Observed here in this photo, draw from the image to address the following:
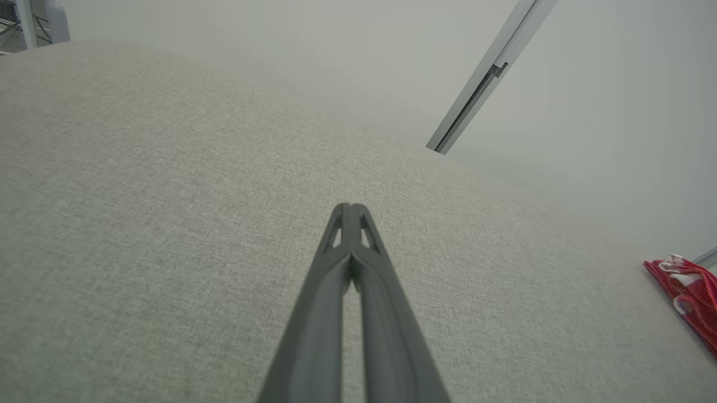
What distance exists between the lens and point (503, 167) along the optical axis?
0.768m

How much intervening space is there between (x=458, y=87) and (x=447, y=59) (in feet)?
0.235

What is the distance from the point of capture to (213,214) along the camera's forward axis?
0.616ft

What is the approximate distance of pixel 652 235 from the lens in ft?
2.827

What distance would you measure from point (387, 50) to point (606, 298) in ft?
1.914

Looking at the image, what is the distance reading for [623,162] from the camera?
718 mm

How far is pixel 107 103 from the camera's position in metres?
0.234

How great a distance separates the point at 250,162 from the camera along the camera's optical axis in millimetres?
241

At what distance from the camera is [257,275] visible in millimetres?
169

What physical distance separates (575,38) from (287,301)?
75.8 centimetres

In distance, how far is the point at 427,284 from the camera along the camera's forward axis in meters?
0.211

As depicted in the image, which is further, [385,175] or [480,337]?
[385,175]

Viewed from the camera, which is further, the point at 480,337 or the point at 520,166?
the point at 520,166

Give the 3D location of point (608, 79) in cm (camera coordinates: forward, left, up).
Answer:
(60.1, -57.7, 26.2)

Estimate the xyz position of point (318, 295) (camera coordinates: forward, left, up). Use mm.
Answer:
(66, 9, -24)

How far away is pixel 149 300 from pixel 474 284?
22.8 cm

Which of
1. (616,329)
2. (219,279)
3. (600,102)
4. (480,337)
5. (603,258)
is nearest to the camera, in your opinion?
(219,279)

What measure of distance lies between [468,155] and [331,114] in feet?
1.621

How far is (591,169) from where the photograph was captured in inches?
29.21

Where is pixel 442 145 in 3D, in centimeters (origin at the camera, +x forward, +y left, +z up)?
(74.9, -23.4, 13.1)

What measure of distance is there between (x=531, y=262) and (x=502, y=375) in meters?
0.143

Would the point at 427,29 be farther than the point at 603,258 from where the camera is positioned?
Yes

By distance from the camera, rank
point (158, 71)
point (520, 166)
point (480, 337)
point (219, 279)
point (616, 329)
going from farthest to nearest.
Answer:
1. point (520, 166)
2. point (158, 71)
3. point (616, 329)
4. point (480, 337)
5. point (219, 279)
